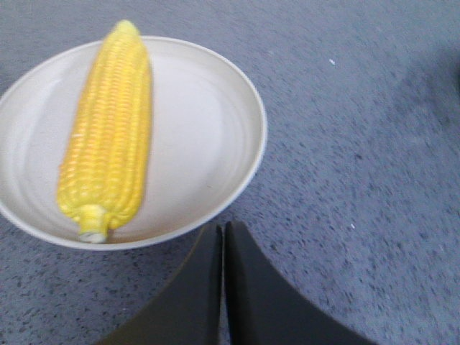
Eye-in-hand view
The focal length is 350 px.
**Question:** What's the grasp width for the cob in m? Digits only.
**Answer:** 0.047

